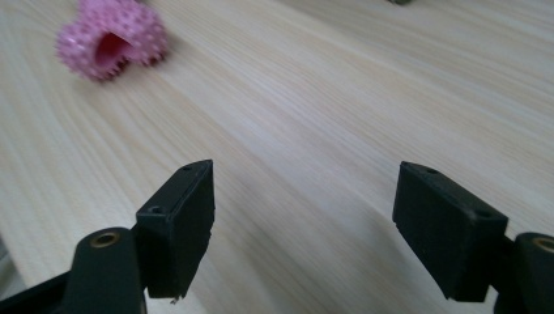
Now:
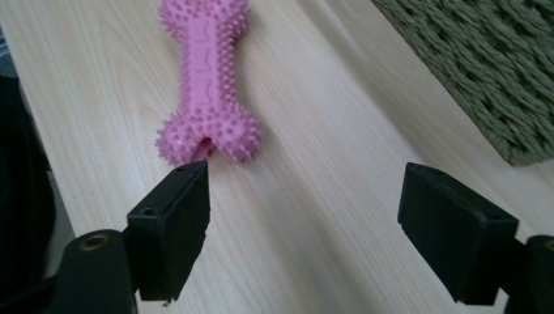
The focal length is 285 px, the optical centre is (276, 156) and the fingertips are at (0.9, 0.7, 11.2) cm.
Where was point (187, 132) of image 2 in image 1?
[83, 27]
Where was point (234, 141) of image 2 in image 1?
[139, 34]
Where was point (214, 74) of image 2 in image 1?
out of view
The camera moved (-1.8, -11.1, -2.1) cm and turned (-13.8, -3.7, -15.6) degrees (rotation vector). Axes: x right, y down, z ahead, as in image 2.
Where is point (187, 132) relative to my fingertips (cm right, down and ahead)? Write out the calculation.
Same point in image 1: (83, 27)
Lens distortion: small
Corrected for the turn = (83, 27) rotated by (13.8, 3.7, 15.6) degrees = (134, -115)
Parallax in y = -115 - 132 = -247 px
Pixels from centre = -115 - 156 = -271 px
Depth = (focal length * move down - pixels from centre * move ahead) / parallax = (285 * (-11.1) - (-271) * (-2.1)) / (-247) = (-3163.5 - 569.1) / (-247) = -3732.6 / (-247) = 15.1 cm
Right of the camera = (x - centre x) * depth / focal length = (187 - 276) * 15.1 / 285 = -4.7 cm
Down from the camera = (y - centre y) * depth / focal length = (132 - 156) * 15.1 / 285 = -1.3 cm
Offset = (right, down, depth) - fingertips = (-4.7, -1.3, 15.1) - (0.9, 0.7, 11.2) = (-5.6, -2.0, 3.9) cm
If I closed now, would that point be between the fingertips? no
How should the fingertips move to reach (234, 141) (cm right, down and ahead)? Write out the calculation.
Same point in image 1: (139, 34)
Lens distortion: small
Corrected for the turn = (139, 34) rotated by (13.8, 3.7, 15.6) degrees = (193, -90)
Parallax in y = -90 - 141 = -231 px
Pixels from centre = -90 - 156 = -246 px
Depth = (focal length * move down - pixels from centre * move ahead) / parallax = (285 * (-11.1) - (-246) * (-2.1)) / (-231) = (-3163.5 - 516.6) / (-231) = -3680.1 / (-231) = 15.9 cm
Right of the camera = (x - centre x) * depth / focal length = (234 - 276) * 15.9 / 285 = -2.3 cm
Down from the camera = (y - centre y) * depth / focal length = (141 - 156) * 15.9 / 285 = -0.8 cm
Offset = (right, down, depth) - fingertips = (-2.3, -0.8, 15.9) - (0.9, 0.7, 11.2) = (-3.2, -1.5, 4.7) cm
If I closed now, would that point be between the fingertips? no
